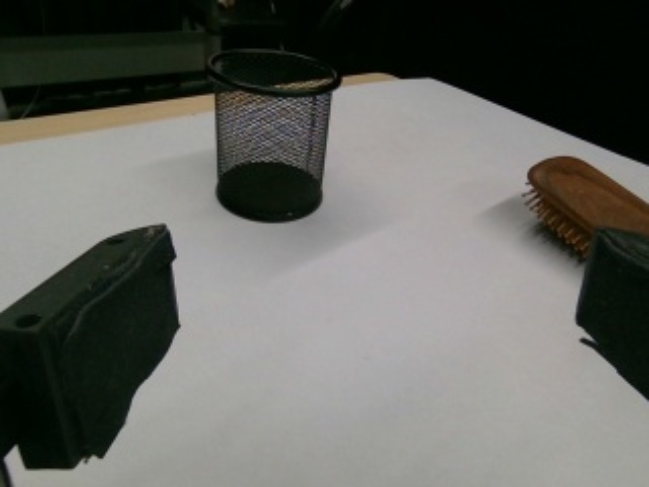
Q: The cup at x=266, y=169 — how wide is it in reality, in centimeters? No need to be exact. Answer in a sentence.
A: To fit around the cup at x=266, y=169, the fingers should spread 8 cm.
